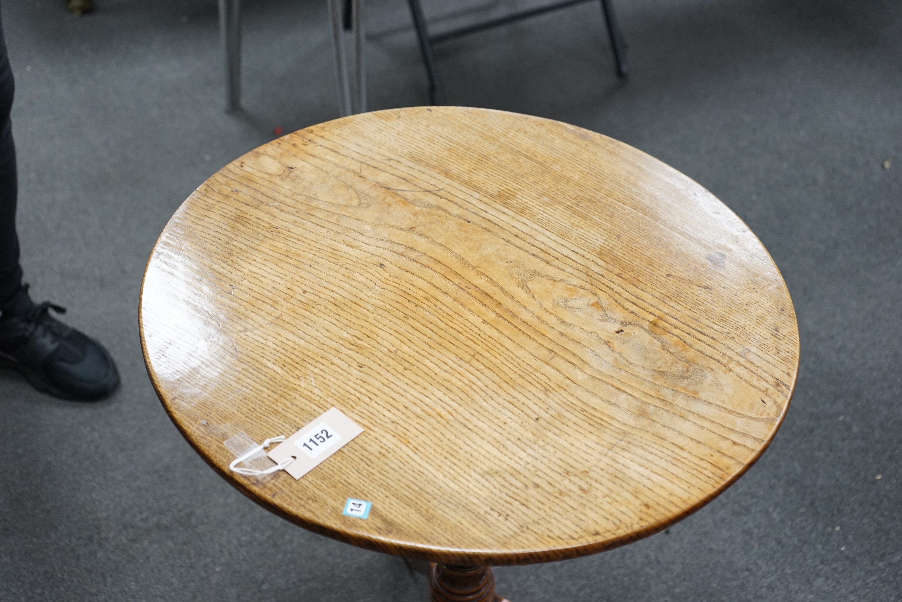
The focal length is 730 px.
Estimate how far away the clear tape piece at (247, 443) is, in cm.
69.3
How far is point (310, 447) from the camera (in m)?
0.702
